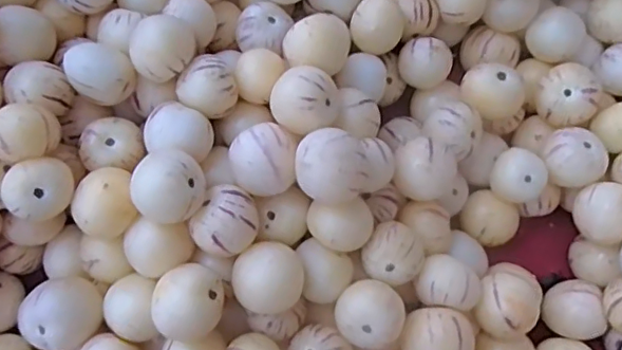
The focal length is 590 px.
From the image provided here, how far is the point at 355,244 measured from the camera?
44.3 cm

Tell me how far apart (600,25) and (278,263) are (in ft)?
1.197

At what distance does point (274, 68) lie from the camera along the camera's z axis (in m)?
0.456

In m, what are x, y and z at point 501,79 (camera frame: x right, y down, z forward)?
(0.159, -0.079, 0.498)

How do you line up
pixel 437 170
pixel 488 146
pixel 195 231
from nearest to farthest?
pixel 195 231 < pixel 437 170 < pixel 488 146

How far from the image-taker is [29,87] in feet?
1.412

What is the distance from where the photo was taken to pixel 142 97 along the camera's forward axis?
0.459 meters

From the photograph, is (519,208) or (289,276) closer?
(289,276)

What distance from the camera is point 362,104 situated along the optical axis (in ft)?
1.512

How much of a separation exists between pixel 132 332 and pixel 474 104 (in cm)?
32.6

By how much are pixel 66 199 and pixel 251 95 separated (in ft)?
0.510

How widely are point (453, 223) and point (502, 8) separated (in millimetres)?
194

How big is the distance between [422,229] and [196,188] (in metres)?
0.182

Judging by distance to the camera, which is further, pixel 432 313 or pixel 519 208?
pixel 519 208

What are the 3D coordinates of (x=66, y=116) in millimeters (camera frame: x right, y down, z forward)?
(-189, -45, 451)

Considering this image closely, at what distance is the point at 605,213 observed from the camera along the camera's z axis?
1.567 ft

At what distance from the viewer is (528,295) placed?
18.09 inches

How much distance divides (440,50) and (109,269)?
0.323 metres

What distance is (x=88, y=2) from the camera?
1.511 ft

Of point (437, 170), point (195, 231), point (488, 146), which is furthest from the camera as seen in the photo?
point (488, 146)

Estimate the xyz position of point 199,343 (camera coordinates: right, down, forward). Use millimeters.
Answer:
(-80, 120, 422)

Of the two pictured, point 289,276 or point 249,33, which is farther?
point 249,33

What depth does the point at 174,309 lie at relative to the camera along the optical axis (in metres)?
0.390
